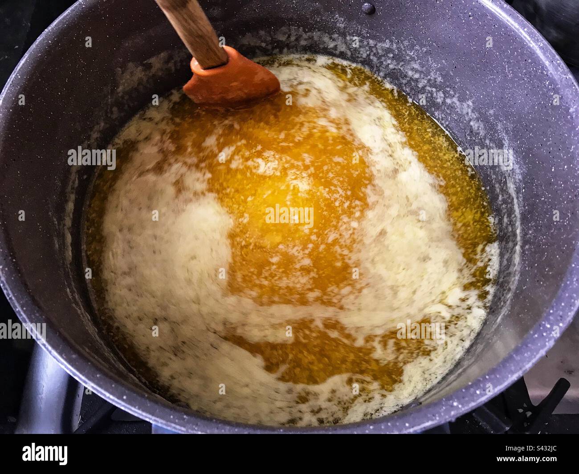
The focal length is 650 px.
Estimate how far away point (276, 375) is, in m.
0.344
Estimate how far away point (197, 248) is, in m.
0.367
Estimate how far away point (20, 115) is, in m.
0.325
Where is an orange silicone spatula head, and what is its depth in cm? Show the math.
Location: (230, 82)
Opposite edges: (183, 88), (277, 79)
Size in the image = sqrt((277 - 183)^2 + (88 - 79)^2) = 94 px
Real size ≈ 5.5 cm
Distance = focal length * real size / size in the image = 650 * 5.5 / 94 = 38.0 cm
